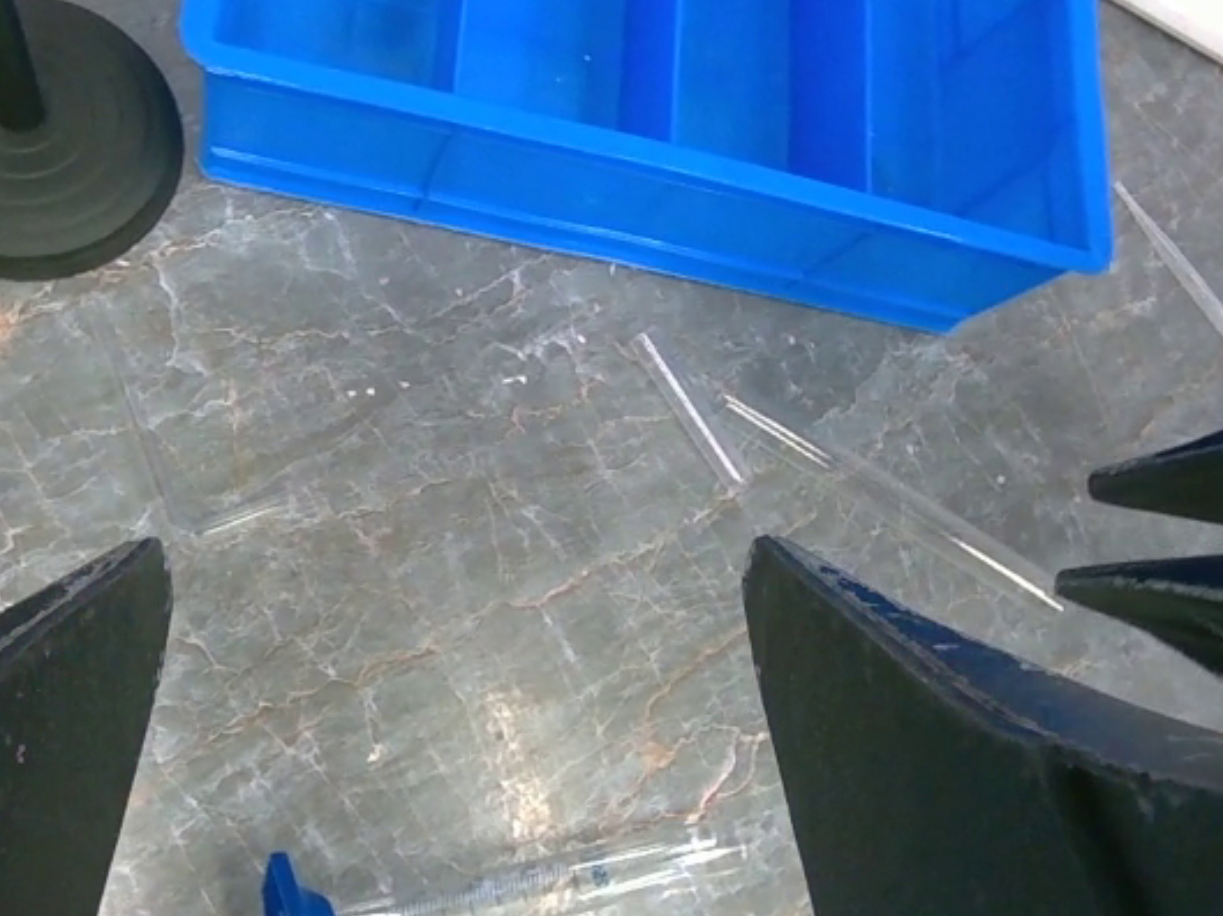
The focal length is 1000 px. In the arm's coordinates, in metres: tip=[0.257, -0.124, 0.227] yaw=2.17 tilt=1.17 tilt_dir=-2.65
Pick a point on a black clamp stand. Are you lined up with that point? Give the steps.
Black clamp stand: at (21, 119)
Going straight down, the gripper lands at: (315, 656)
Error right in the picture ≈ -0.110 m
Error up in the picture ≈ 0.179 m
Picture right, in the arm's axes = (cos(yaw), sin(yaw)) = (cos(2.17), sin(2.17)) = (-0.564, 0.826)
Picture up, in the arm's axes = (-sin(yaw), cos(yaw)) = (-0.826, -0.564)
Move = error right × picture right + error up × picture up = -0.110 × (-0.564, 0.826) + 0.179 × (-0.826, -0.564) = (-0.086, -0.192) m
New position = tip + move = (0.257, -0.124) + (-0.086, -0.192) = (0.171, -0.316) m
Distance to move = √((-0.086)² + (-0.192)²) = 0.210 m
Lined up (within 0.02 m)? 0.210 ≥ 0.02, so no
